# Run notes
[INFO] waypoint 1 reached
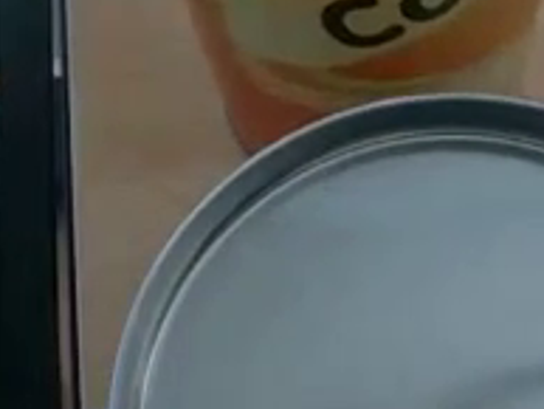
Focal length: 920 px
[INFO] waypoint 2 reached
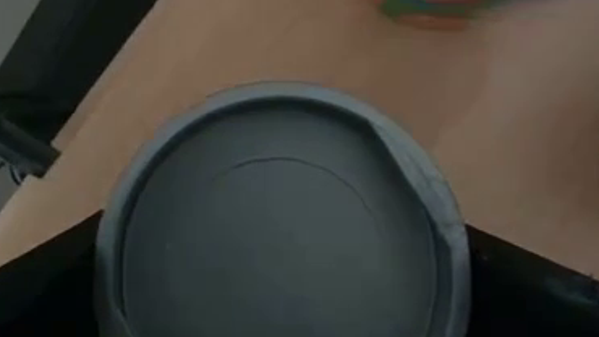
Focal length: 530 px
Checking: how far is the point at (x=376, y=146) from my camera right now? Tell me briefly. It's 9.5 centimeters away.
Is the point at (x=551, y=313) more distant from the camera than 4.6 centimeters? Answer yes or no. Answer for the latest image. Yes
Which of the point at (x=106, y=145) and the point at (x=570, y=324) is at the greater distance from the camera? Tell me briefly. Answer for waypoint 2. Probably the point at (x=106, y=145).
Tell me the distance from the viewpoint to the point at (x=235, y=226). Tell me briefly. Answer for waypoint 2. Close to 9.5 centimeters.
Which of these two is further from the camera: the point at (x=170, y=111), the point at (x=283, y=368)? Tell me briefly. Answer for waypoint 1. The point at (x=170, y=111) is the more distant one.
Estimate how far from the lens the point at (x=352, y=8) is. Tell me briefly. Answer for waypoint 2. Depth: 13.4 centimeters.
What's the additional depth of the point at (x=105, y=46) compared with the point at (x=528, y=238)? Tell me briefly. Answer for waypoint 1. 12.9 centimeters.
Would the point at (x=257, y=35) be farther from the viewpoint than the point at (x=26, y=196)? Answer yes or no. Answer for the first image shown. No
